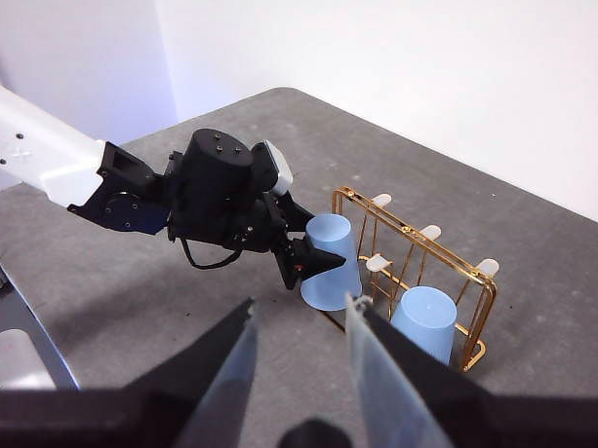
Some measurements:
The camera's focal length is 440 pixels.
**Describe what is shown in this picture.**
A black and white robot arm has its gripper at a light blue cup beside a gold wire rack on a grey table, with another blue cup at the rack.

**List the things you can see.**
Robot arm, cups, wire rack, table, wall

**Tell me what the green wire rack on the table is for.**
The wire rack is gold-coloured rather than green, and it looks like a holder for cups.

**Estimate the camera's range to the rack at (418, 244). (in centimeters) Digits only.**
47.5

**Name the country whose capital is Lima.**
Peru

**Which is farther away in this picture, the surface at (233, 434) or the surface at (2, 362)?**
surface at (2, 362)

